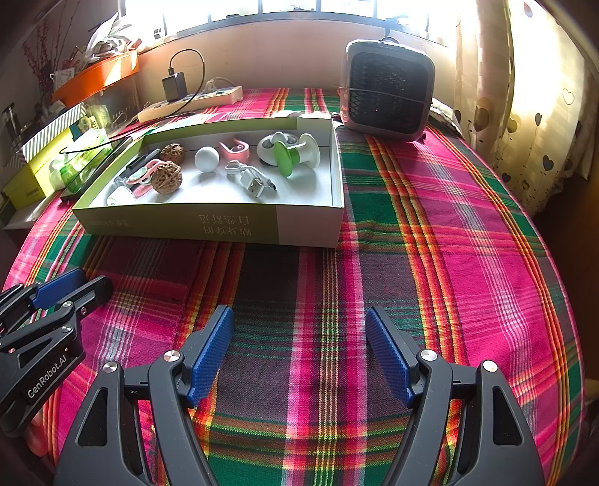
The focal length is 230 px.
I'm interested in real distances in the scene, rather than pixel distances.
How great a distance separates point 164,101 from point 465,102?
0.687 m

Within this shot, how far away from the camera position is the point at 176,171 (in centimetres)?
18.1

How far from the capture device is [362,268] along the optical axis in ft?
0.466

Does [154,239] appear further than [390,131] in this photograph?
No

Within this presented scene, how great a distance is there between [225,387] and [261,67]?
0.632 metres

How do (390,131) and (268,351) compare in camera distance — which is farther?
(390,131)

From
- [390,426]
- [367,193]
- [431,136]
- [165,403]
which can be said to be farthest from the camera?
[431,136]

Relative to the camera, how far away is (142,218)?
0.450 feet

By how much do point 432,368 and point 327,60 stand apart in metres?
0.616

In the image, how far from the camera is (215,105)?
37.3 centimetres

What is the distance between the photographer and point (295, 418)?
0.291ft

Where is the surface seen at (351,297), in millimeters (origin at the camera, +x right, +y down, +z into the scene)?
(31, 27, 129)

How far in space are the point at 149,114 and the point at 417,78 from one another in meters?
0.528

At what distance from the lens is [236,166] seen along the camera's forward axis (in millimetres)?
200

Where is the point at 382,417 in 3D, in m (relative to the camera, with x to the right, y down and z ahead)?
(0.042, 0.082, 0.087)

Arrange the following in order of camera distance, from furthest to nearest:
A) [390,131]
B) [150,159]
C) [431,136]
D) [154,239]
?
[431,136] → [390,131] → [150,159] → [154,239]

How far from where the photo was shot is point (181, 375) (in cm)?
6.4

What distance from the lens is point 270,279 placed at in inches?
5.43

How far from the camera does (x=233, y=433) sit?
8.2cm

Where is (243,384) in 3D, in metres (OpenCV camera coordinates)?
(-0.027, 0.067, 0.099)

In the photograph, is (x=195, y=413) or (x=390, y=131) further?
(x=390, y=131)

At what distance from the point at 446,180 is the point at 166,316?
0.947ft

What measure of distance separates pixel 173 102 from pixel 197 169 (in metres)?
0.328
